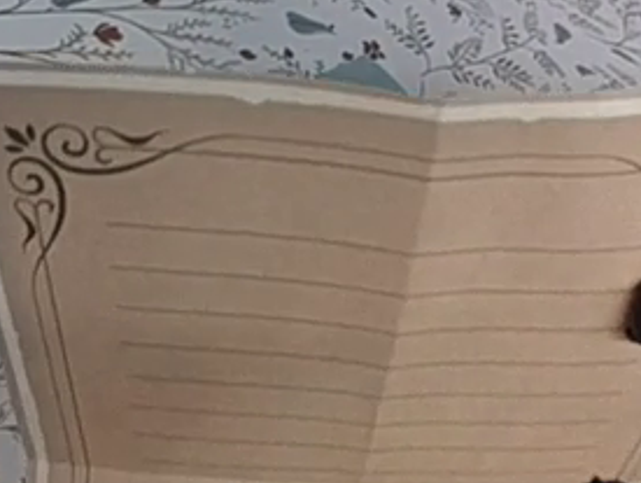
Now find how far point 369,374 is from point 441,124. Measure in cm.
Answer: ~7.1 centimeters
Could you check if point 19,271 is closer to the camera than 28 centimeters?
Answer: Yes
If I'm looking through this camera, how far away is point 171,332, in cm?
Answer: ~18.2 centimeters
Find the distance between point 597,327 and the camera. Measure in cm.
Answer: ~17.9 centimeters
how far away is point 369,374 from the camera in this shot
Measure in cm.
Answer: ~19.2 centimeters
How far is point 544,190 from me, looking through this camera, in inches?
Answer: ~6.2 inches
